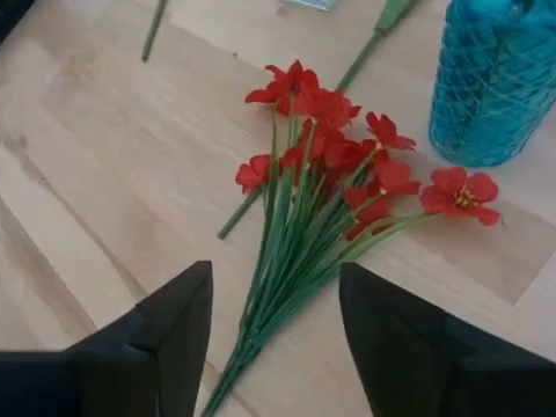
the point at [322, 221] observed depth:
23.4 centimeters
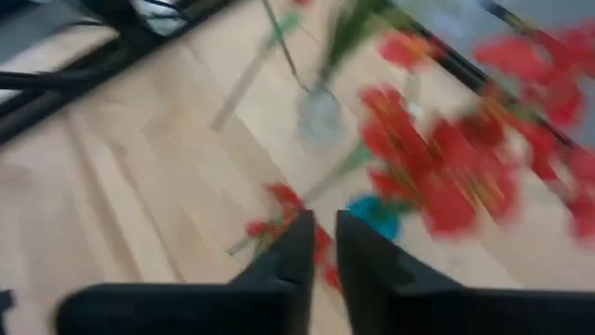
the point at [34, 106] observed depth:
51.7 centimeters
